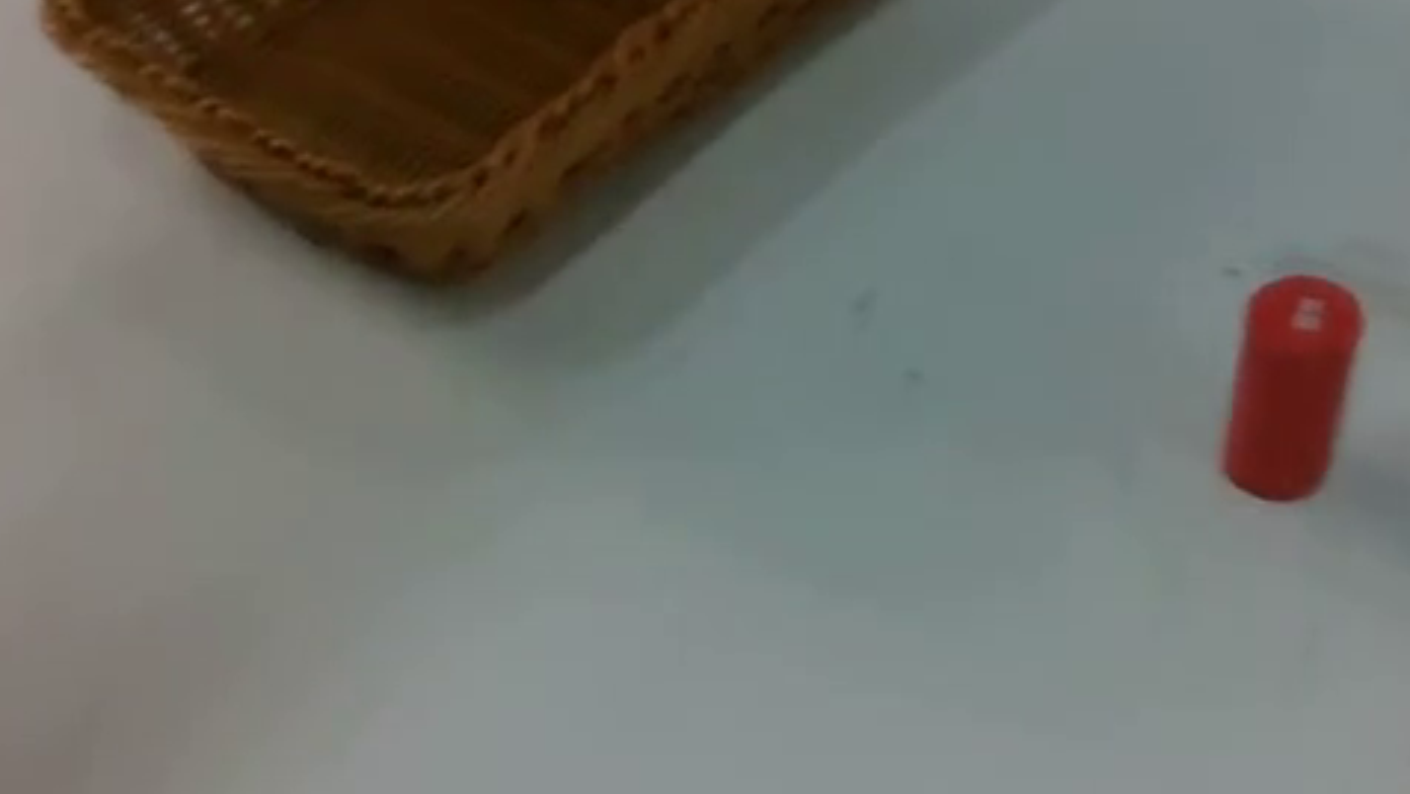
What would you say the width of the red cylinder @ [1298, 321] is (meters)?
~0.027 m
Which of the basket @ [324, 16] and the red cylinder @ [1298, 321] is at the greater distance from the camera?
the basket
